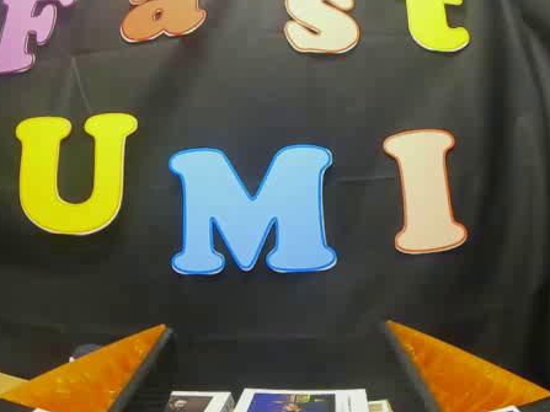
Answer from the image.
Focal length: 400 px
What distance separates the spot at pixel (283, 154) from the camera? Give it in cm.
About 85.6 cm.

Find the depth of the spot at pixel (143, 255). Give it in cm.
About 84.9 cm.

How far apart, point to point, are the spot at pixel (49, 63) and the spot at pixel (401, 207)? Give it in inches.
About 39.2 in.

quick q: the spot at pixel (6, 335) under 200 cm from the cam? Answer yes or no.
Yes.

